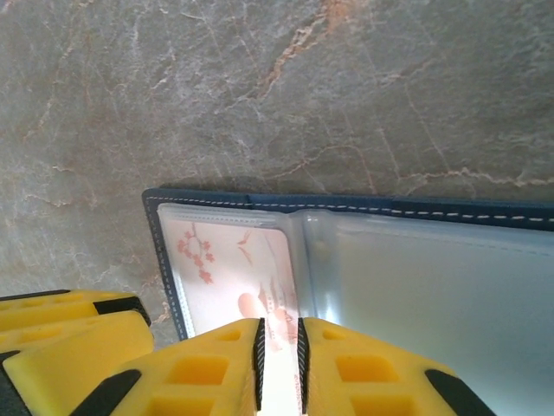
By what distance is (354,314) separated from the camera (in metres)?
0.091

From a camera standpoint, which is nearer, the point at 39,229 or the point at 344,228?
the point at 344,228

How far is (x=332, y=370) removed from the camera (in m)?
0.063

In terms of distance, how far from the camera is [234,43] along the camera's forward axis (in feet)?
0.318

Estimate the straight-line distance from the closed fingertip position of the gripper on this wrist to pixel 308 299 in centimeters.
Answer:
1.2

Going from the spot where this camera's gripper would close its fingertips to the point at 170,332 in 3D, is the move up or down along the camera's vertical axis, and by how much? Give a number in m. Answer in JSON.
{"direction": "down", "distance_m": 0.030}

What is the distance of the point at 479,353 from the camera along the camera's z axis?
0.253 ft

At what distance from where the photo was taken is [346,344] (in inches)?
2.87

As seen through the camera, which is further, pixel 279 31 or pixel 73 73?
pixel 73 73

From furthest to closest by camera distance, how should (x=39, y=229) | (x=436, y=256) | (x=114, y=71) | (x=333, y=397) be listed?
(x=39, y=229) → (x=114, y=71) → (x=436, y=256) → (x=333, y=397)

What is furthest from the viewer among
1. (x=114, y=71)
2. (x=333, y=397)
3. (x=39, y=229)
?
(x=39, y=229)

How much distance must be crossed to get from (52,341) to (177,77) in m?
0.088

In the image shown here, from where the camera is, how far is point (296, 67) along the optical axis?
0.291ft

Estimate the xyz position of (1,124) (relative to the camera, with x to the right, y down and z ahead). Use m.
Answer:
(-0.177, -0.051, 0.212)

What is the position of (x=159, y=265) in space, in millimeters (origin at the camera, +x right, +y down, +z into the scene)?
(-54, 27, 150)

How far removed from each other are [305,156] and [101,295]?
0.101 metres

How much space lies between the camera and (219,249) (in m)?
0.114

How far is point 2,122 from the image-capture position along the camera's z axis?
211 mm

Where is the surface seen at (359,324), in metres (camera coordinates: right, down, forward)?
(0.021, 0.032, 0.091)

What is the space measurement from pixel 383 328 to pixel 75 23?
0.525ft

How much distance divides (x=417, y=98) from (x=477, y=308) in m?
0.048

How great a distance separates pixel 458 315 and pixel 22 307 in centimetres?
14.7

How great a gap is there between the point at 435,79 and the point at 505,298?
4.9 centimetres

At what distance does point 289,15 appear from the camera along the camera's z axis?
8.5cm

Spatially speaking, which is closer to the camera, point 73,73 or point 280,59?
point 280,59

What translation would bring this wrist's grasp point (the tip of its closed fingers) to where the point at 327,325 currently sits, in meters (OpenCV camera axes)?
(0.011, -0.006, -0.011)

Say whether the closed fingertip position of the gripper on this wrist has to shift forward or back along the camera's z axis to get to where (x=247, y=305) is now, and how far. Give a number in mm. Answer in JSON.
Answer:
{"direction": "forward", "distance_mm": 19}
